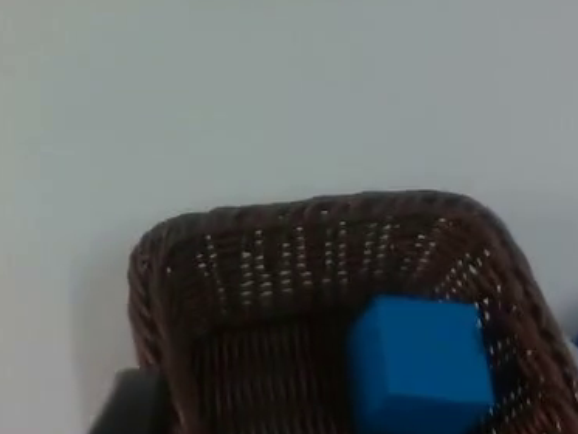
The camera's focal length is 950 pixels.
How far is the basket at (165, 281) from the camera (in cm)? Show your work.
Real span ≈ 20.1 cm
Edge pixels: (140, 358), (572, 358)
Apparent span = 572 − 140 = 432 px
Depth = focal length × real span ÷ apparent span = 950 × 20.1 ÷ 432 = 44.2 cm
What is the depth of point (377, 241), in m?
0.503
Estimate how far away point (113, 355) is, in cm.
50.0
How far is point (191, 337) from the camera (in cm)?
49.8
